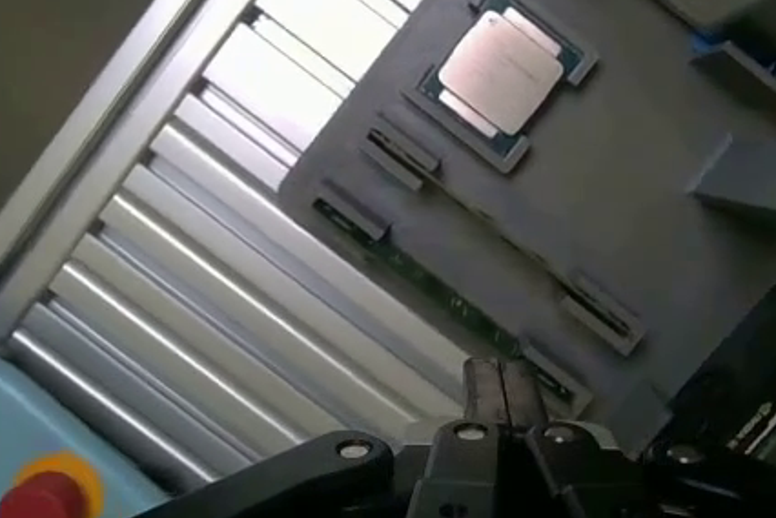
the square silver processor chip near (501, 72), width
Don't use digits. Four centimetres.
